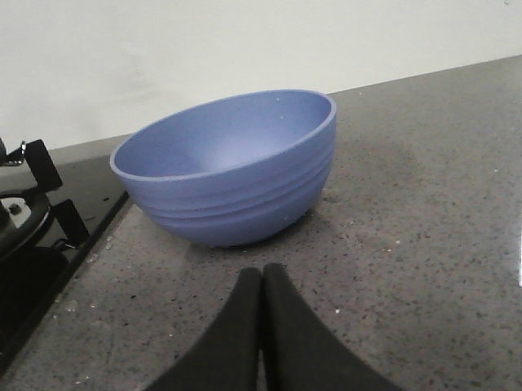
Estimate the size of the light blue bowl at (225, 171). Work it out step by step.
True size ≈ 12.1 cm
Edge pixels: (131, 197), (333, 146)
Apparent size = √((333 − 131)² + (197 − 146)²) = 208 px
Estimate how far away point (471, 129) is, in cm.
35.0
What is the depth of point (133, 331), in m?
0.218
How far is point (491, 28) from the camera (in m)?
0.507
